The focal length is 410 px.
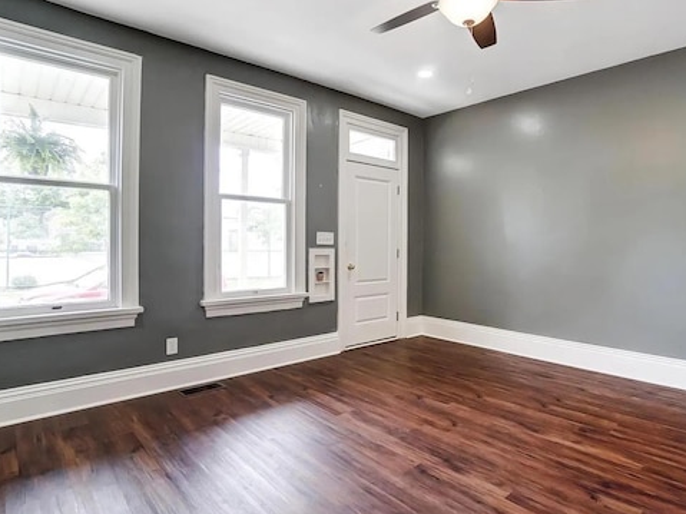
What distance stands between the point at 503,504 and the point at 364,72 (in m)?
3.72

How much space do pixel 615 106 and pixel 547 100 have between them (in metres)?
0.68

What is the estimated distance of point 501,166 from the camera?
467 centimetres

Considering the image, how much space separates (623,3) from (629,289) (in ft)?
7.93

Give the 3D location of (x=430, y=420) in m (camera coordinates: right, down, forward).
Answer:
(0.62, 1.13, 2.86)

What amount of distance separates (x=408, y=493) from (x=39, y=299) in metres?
2.81

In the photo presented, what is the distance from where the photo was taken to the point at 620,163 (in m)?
3.71

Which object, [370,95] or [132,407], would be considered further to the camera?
[370,95]

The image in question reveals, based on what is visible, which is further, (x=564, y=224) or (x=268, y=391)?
(x=564, y=224)

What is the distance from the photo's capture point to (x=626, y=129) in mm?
3668

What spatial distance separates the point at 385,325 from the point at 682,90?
12.5ft

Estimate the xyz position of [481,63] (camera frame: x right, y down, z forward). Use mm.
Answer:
(1311, -1815, 3728)

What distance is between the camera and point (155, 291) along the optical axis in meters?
3.51

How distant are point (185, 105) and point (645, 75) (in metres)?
4.12

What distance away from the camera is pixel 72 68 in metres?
3.18

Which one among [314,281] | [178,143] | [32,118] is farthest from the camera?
[314,281]

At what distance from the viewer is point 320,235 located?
14.8ft

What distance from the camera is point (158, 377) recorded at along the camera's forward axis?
350cm

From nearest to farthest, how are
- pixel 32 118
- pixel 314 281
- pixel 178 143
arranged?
pixel 32 118 < pixel 178 143 < pixel 314 281

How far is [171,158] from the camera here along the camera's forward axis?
140 inches

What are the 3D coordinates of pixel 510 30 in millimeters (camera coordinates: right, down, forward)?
(1327, -1786, 3110)

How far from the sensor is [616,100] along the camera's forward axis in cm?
372
